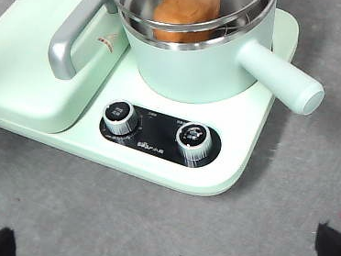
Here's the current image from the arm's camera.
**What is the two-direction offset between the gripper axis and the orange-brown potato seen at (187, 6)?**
2.1 cm to the right and 4.8 cm up should do it.

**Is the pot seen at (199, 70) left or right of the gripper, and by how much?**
From here, 3.2 cm to the right.

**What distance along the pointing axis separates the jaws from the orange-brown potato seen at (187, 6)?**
31.6 cm from the fingertips.

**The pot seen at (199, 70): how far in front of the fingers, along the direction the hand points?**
The pot seen at (199, 70): 28.6 cm.

